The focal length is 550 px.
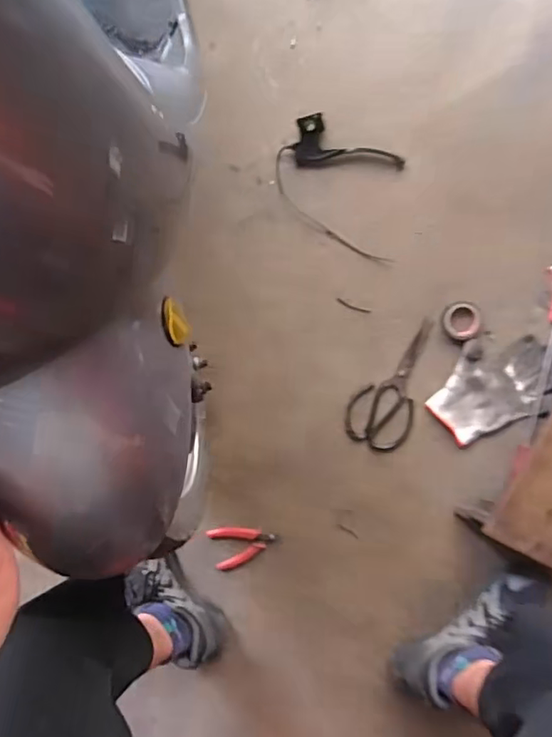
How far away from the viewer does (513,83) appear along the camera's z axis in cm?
85.0

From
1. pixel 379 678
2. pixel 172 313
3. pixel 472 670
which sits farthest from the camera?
pixel 379 678

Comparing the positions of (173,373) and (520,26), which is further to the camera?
(520,26)

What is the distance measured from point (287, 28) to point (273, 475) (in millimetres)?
715

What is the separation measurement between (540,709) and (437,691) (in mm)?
363

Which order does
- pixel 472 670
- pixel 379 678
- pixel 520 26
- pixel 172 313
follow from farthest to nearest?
1. pixel 379 678
2. pixel 520 26
3. pixel 472 670
4. pixel 172 313

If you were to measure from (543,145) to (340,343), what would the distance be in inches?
16.90

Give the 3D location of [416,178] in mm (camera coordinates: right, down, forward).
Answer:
(220, -297, 875)

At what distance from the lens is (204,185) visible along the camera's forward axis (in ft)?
2.889

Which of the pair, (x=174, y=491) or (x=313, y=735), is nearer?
(x=174, y=491)

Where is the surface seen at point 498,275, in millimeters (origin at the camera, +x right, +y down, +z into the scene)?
(350, -146, 874)

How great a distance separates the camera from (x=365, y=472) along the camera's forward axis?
2.985 feet

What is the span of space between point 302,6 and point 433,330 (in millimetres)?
546

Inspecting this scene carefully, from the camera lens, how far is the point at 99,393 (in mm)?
479

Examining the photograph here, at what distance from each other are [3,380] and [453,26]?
82.7 centimetres

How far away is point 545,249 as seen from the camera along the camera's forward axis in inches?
34.30

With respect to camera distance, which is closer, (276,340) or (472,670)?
(472,670)

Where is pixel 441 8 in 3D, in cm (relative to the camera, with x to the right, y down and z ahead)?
(25.0, -54.5, 85.3)

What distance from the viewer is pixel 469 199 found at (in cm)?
87.0

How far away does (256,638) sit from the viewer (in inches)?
37.83

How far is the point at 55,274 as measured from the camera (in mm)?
397

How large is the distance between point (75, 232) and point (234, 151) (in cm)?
57.6

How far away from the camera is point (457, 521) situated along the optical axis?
2.943 ft
